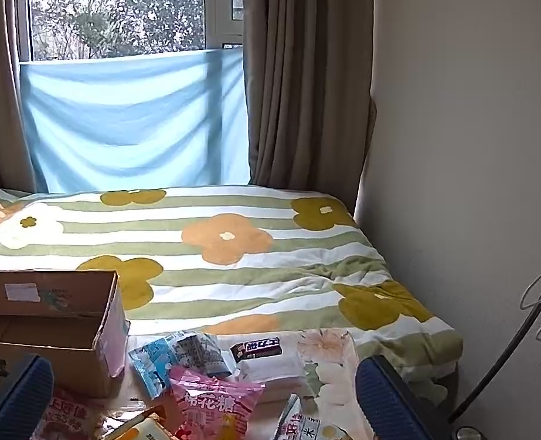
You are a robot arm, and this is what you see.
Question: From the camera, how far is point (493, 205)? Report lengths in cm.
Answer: 80.6 centimeters.

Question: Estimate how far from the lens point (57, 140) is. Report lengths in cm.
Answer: 151.9 centimeters.

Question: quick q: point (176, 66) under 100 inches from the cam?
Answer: Yes.

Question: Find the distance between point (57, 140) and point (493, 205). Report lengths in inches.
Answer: 70.8 inches.

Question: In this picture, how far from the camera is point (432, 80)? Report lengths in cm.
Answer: 103.4 centimeters.

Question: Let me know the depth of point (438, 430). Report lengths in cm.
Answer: 7.2 centimeters.

